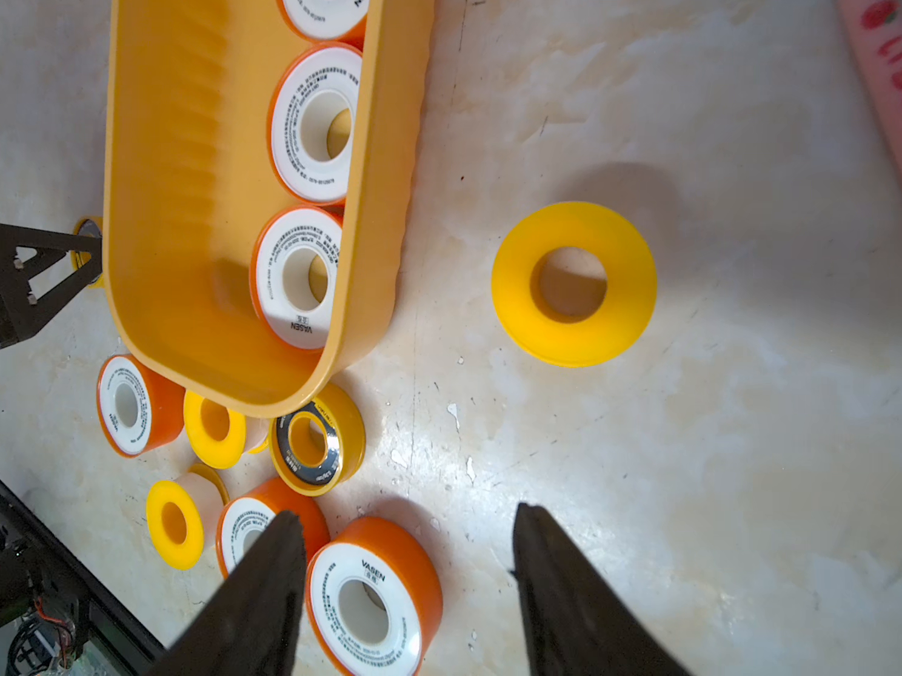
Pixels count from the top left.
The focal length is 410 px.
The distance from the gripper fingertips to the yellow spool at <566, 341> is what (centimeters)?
About 9.2 cm.

